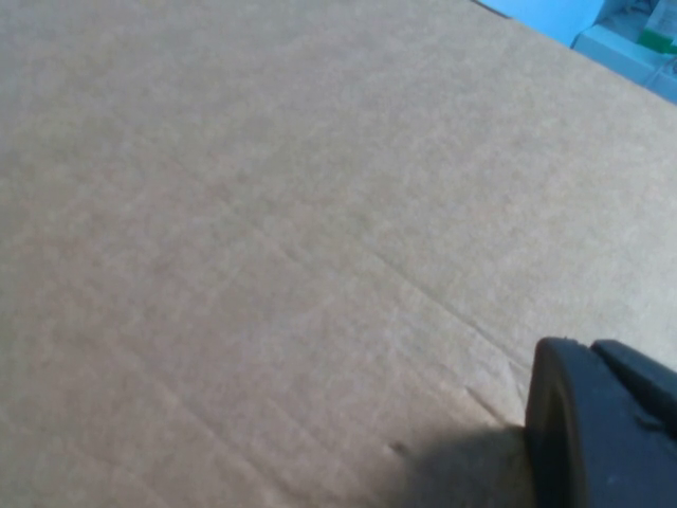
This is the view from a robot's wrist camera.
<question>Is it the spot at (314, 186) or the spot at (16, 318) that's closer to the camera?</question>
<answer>The spot at (16, 318) is closer.</answer>
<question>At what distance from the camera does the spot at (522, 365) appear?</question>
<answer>12.1 cm, roughly.</answer>
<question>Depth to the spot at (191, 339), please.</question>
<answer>That's 11.2 cm.</answer>
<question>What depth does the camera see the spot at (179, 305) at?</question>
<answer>Approximately 11.7 cm.</answer>
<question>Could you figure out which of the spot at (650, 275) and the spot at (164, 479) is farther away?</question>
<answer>It's the spot at (650, 275).</answer>
